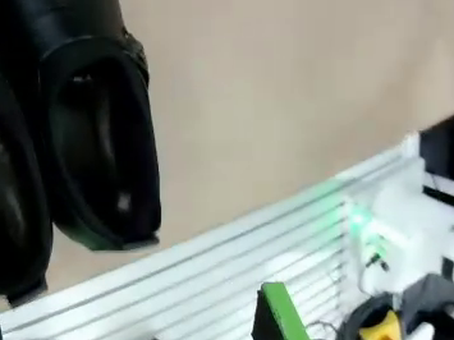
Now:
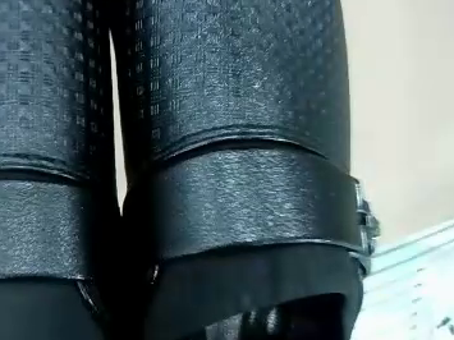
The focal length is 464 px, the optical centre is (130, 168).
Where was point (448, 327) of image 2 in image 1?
[379, 264]
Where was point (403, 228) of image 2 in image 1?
[311, 172]
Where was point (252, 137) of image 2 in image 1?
moved
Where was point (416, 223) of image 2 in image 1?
[326, 164]
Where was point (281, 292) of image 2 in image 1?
moved
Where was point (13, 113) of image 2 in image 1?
moved
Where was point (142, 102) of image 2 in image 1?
moved
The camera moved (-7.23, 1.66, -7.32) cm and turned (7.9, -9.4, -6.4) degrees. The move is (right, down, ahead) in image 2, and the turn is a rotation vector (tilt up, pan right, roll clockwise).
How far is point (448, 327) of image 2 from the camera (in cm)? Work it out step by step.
Match in image 1: (379, 264)
Lens distortion: too large to triangulate
Depth ≈ 67.9 cm
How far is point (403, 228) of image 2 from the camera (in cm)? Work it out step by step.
Match in image 1: (311, 172)
Lens distortion: too large to triangulate
Depth ≈ 48.2 cm
